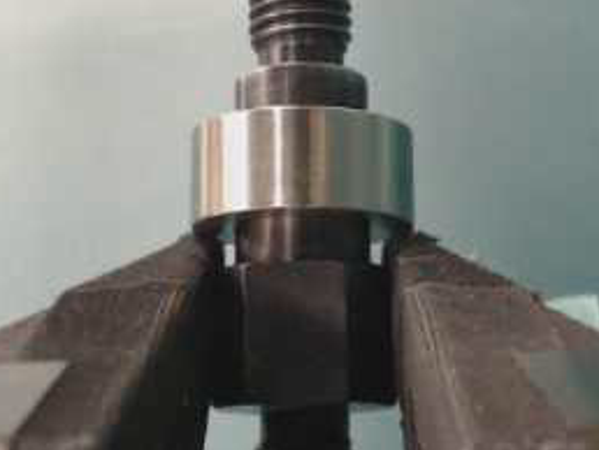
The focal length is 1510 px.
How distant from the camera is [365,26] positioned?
0.826 ft

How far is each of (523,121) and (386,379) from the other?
0.311 ft

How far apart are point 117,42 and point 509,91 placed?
69 millimetres

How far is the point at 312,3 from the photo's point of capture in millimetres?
157

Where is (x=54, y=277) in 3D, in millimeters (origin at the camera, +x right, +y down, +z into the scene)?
(-39, 8, 241)

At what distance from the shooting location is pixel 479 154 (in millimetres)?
236

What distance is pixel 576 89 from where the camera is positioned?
237mm

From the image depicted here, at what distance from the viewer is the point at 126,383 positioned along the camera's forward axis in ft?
0.326

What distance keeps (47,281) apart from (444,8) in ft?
0.259

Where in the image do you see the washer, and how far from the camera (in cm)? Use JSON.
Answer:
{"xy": [300, 168], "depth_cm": 15.0}

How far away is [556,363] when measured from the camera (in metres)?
0.104

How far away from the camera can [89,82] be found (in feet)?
0.847

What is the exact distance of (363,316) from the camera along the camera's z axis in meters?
0.151

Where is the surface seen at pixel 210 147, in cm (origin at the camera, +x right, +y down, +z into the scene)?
(-0.9, -0.8, 15.5)
